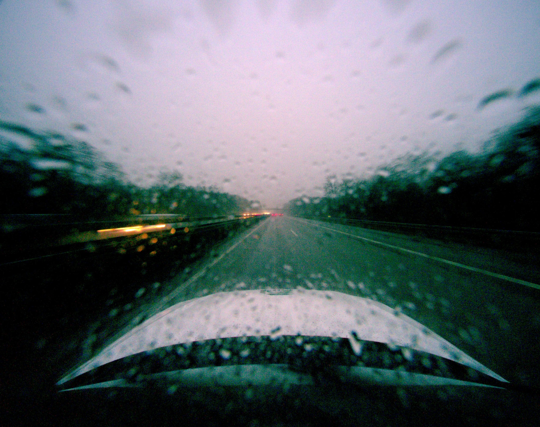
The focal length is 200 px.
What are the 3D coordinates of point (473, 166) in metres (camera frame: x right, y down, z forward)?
(31.55, -7.14, 31.92)

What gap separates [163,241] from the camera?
6.91 metres

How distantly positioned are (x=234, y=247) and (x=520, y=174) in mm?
39506

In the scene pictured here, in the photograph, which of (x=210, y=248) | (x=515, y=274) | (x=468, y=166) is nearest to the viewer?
(x=515, y=274)

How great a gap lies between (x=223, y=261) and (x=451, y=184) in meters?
37.4

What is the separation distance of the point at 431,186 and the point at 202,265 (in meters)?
47.2

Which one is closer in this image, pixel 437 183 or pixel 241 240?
pixel 241 240

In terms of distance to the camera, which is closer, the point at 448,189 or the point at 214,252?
the point at 214,252

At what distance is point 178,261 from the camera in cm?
620

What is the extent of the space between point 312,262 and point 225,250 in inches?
147

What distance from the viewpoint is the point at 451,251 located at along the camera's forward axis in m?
7.80

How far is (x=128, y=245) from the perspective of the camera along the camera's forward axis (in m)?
5.37

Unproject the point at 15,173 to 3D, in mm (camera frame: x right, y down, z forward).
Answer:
(-38155, -5677, 29870)

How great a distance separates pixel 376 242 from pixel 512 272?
18.5 feet

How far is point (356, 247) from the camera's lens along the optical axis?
883 cm

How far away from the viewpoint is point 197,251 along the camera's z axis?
25.0 feet

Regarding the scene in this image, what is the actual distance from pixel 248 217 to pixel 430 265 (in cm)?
2798

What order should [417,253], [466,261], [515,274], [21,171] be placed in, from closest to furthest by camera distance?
1. [515,274]
2. [466,261]
3. [417,253]
4. [21,171]

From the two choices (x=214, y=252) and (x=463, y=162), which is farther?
(x=463, y=162)

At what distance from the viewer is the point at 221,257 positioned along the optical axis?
7.15m

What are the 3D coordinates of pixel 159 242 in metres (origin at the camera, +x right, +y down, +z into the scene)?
(-3.77, 0.97, 6.65)

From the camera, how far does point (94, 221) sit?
15.3 feet

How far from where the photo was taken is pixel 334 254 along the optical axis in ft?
24.2
